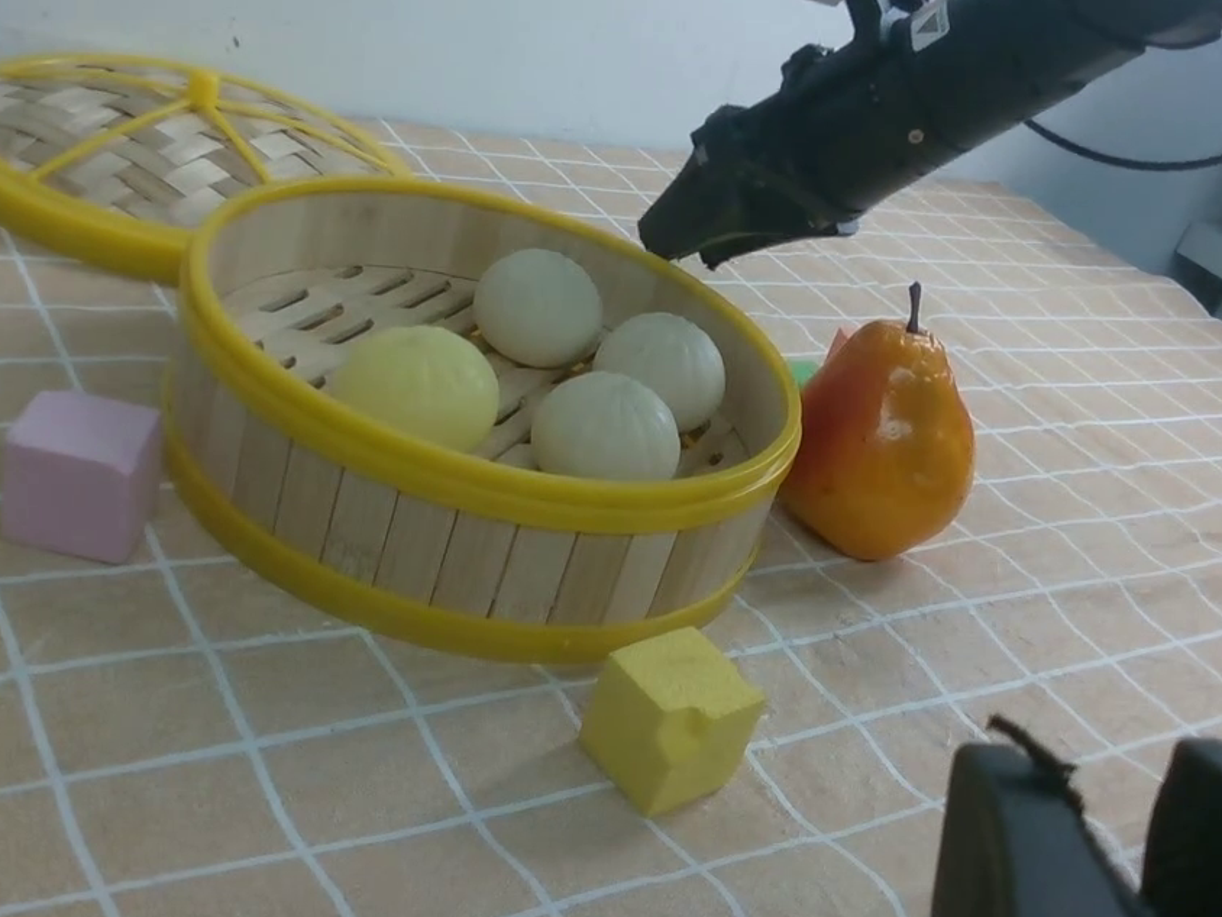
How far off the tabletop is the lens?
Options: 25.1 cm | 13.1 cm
25.1 cm
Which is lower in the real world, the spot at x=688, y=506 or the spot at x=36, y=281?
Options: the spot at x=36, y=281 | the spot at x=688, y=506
the spot at x=36, y=281
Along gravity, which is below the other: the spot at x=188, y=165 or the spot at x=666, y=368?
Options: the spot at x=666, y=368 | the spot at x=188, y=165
the spot at x=188, y=165
